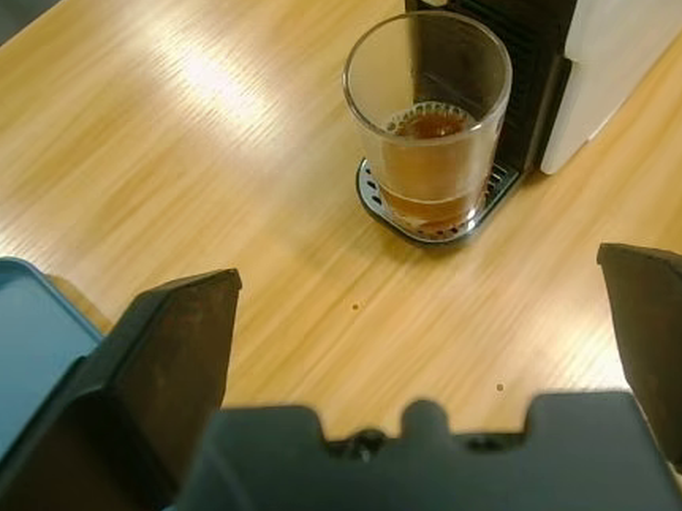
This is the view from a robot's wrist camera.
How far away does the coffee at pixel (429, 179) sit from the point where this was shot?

~22.4 cm

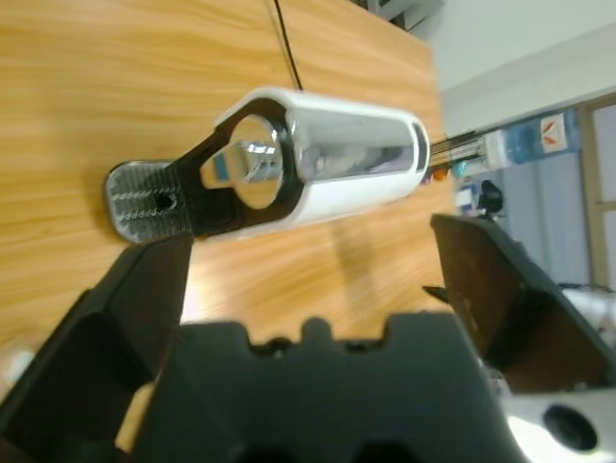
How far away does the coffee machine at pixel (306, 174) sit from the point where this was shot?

~21.6 cm

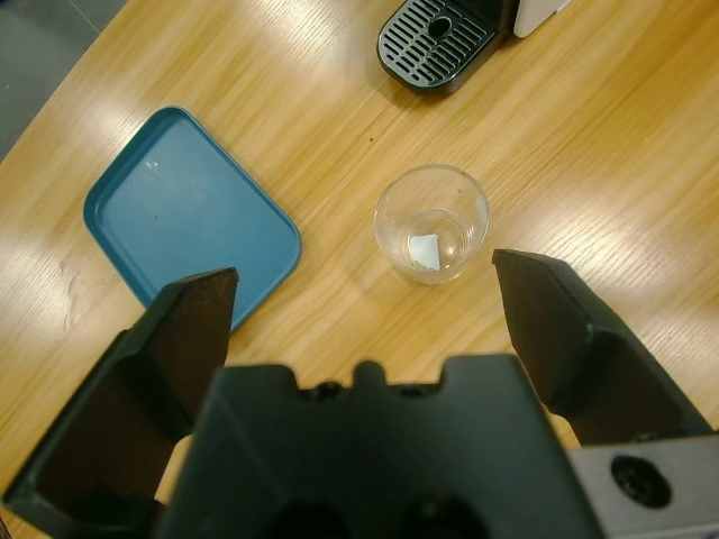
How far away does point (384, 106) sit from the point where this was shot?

~31.1 cm

